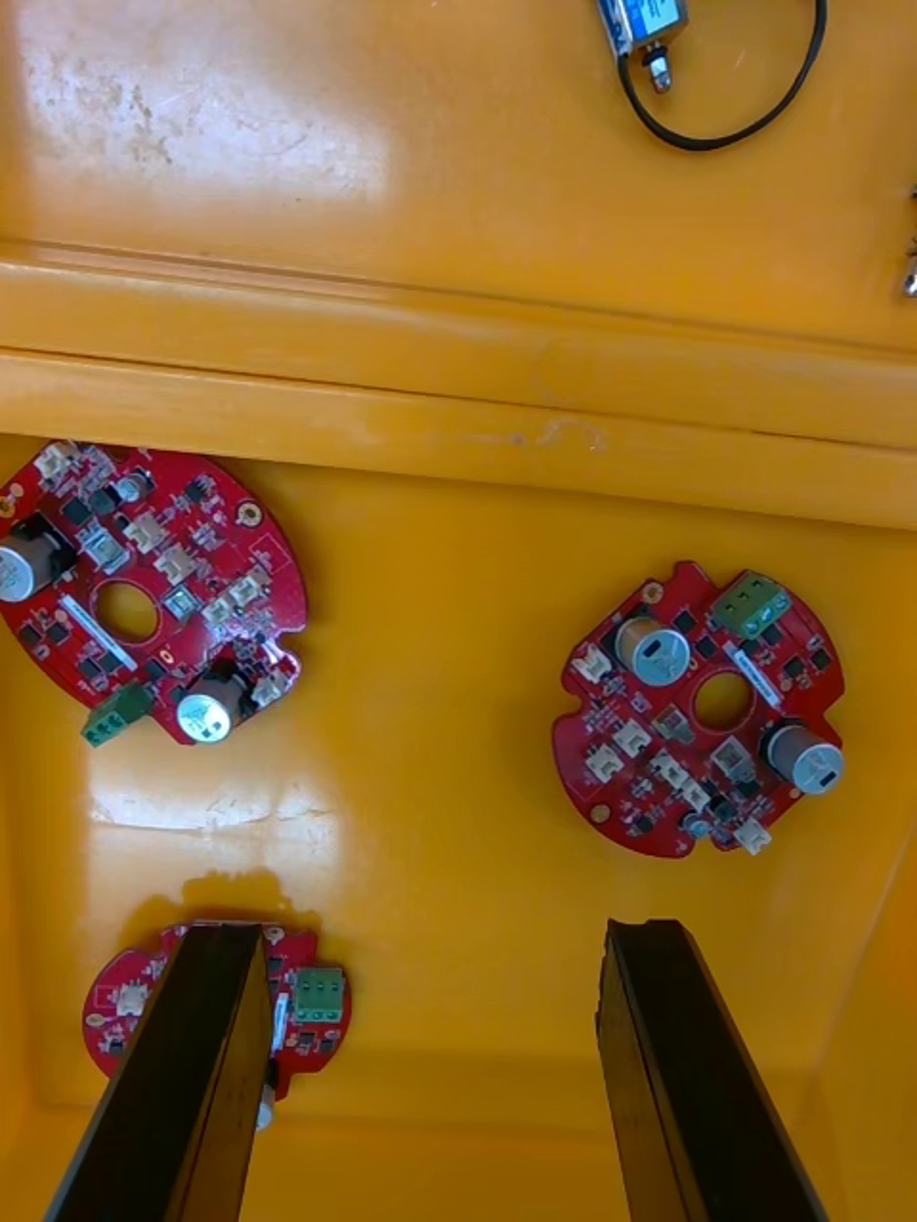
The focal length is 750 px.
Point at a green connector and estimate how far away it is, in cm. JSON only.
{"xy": [753, 604], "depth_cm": 20.5}
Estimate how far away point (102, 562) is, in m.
0.203
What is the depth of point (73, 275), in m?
0.129
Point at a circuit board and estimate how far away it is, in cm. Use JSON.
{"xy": [639, 766], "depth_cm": 22.4}
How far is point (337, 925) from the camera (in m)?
0.260
